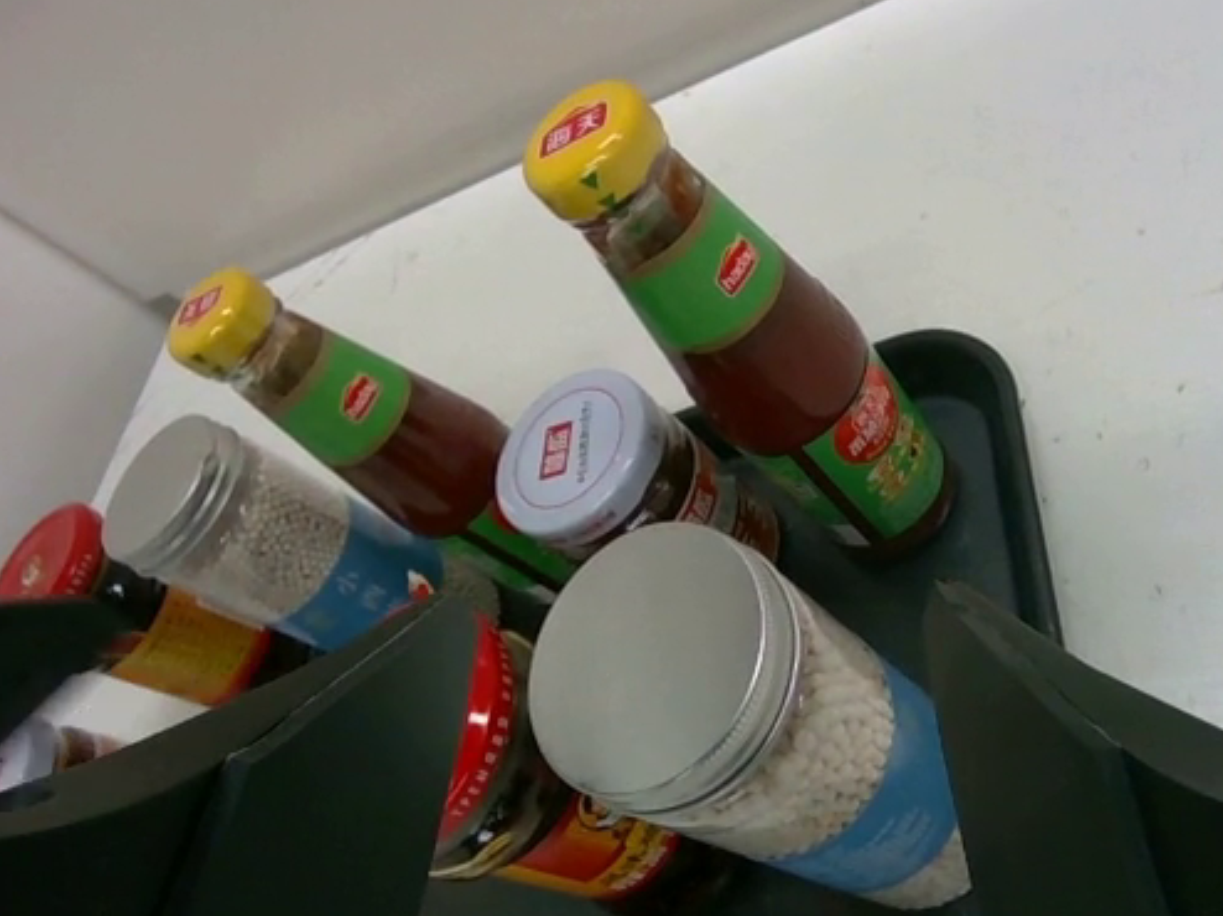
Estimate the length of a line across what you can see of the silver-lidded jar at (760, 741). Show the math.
Actual size ≈ 5.6 cm
Edges: (729, 850), (803, 593)
Size in pixels = sqrt((803 - 729)^2 + (850 - 593)^2) = 267 px
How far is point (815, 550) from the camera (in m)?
0.36
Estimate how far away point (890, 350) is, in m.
0.36
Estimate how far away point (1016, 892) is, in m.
0.10
